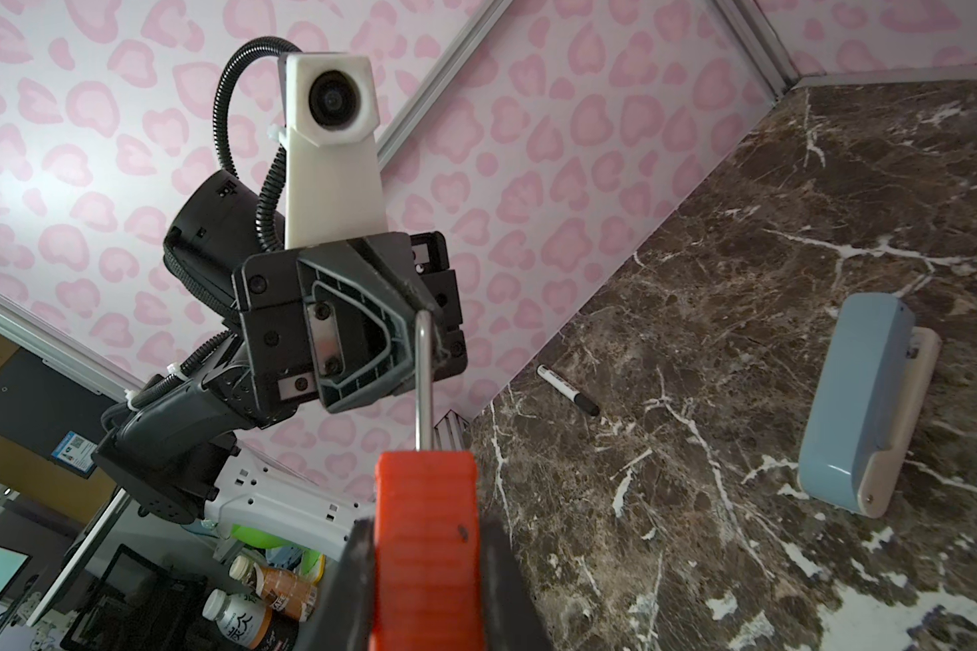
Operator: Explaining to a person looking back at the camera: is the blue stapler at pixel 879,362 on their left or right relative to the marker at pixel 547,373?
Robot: left
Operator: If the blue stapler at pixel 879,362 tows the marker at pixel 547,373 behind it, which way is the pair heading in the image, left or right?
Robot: right
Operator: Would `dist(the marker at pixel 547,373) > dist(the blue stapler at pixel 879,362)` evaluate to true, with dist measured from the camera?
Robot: yes
